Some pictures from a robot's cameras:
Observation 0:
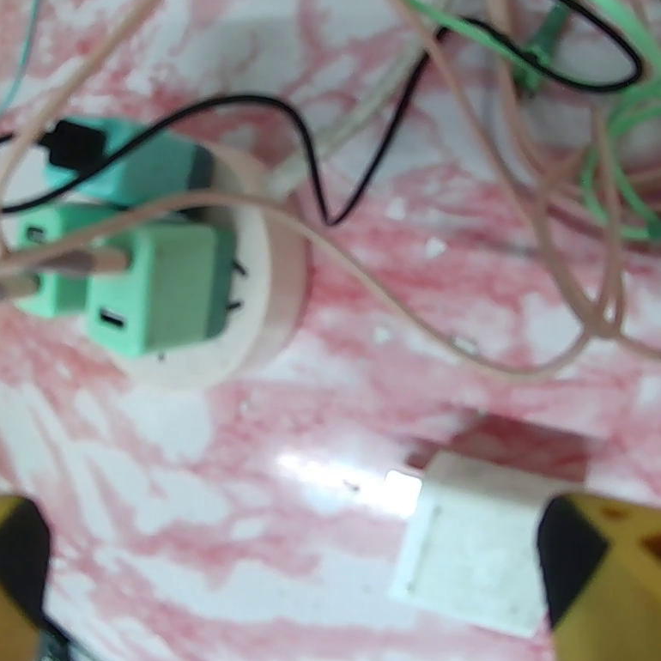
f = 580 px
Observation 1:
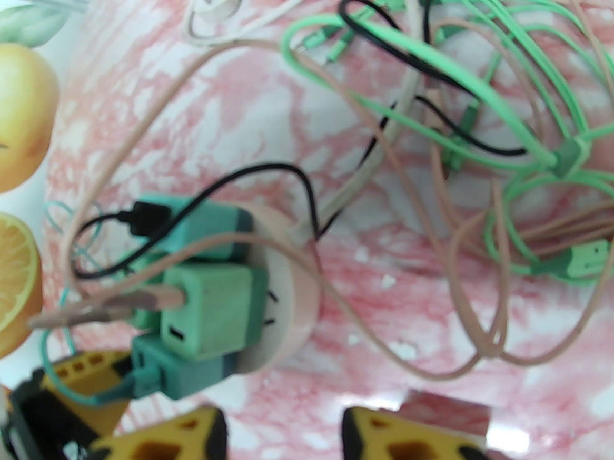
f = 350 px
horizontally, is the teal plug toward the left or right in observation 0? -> left
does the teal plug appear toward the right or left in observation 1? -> left
